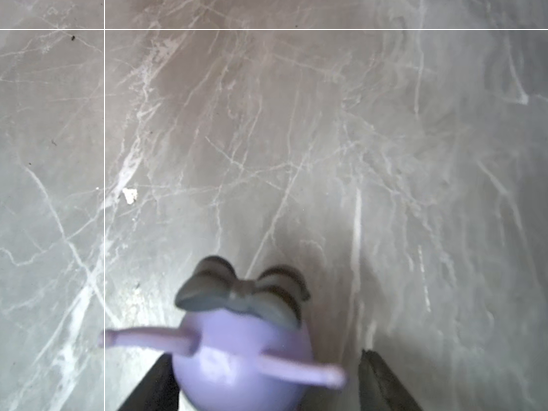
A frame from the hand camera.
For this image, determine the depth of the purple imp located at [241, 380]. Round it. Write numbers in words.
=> Eight centimetres
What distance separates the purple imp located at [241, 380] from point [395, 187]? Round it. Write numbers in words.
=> Eight centimetres
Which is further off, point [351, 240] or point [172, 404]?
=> Point [351, 240]
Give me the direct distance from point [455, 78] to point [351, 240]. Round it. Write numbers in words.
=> Seven centimetres
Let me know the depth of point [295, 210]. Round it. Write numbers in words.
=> Twelve centimetres
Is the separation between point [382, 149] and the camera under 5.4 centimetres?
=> No
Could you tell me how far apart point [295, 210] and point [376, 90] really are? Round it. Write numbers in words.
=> Six centimetres
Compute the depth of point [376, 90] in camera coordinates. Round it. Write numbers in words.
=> Thirteen centimetres
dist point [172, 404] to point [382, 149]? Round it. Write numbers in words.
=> Ten centimetres
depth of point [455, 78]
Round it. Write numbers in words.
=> Twelve centimetres
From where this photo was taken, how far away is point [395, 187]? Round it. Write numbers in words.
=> Twelve centimetres
